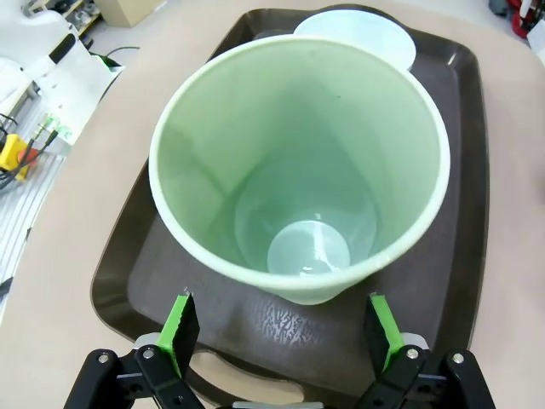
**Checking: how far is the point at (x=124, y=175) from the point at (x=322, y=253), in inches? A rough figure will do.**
9 in

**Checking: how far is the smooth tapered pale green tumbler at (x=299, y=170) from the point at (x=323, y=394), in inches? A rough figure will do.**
6 in

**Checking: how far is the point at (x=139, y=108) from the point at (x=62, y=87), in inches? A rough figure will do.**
9 in

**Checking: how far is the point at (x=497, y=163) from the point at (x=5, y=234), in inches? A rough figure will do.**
32 in

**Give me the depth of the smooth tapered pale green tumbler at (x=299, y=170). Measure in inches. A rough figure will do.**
7 in

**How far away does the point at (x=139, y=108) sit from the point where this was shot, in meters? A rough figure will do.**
0.33 m

